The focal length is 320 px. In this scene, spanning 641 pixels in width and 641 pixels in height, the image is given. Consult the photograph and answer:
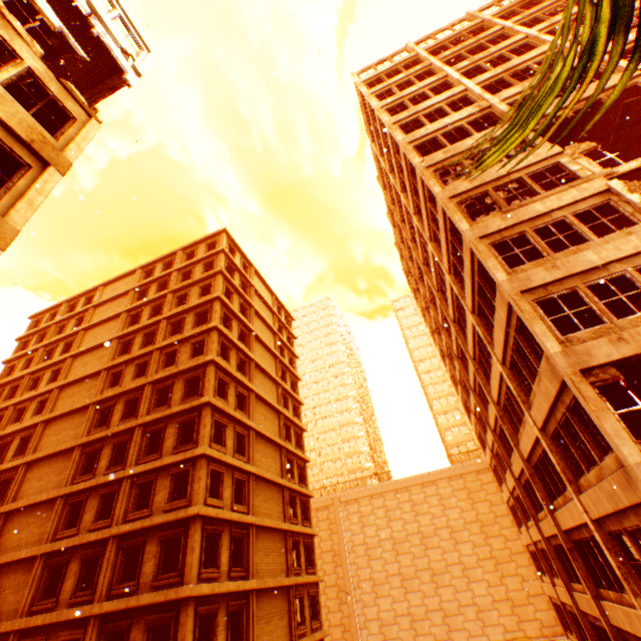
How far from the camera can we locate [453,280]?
17.7 meters

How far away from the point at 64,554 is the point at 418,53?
40354 mm

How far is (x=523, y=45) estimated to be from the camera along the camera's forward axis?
65.7 feet

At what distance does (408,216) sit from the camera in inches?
997

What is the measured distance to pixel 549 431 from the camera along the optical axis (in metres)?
11.7

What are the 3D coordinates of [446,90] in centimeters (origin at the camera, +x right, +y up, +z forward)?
(863, 1578, 2200)

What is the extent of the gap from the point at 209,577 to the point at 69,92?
1993 centimetres

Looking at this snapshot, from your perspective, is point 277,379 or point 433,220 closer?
point 433,220

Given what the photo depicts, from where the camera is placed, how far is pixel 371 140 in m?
29.7

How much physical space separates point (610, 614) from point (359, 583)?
41.0 metres

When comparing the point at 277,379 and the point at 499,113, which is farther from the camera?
the point at 277,379

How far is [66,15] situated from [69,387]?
2458cm

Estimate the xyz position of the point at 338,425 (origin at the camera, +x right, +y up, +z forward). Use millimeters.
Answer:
(3688, -22023, 67438)

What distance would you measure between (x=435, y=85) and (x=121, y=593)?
33602 millimetres

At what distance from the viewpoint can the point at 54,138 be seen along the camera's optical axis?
8352 millimetres

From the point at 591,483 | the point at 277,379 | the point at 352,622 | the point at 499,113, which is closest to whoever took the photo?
the point at 591,483

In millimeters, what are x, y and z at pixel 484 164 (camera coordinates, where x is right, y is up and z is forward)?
(995, 946, 1947)

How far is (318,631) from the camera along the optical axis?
22.2 metres

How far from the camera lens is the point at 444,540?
43094 mm

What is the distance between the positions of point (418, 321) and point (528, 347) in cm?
6549

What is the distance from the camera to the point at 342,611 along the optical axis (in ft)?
140

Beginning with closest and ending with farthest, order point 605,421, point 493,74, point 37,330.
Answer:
point 605,421
point 493,74
point 37,330

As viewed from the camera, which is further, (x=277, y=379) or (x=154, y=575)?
(x=277, y=379)
